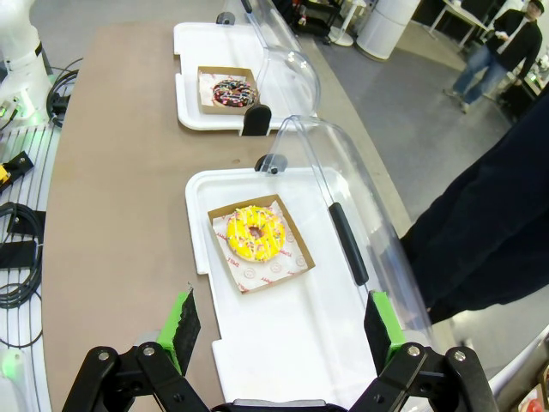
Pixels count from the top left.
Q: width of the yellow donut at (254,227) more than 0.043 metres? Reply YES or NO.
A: YES.
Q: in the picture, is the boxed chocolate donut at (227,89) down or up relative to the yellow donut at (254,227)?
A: Up.
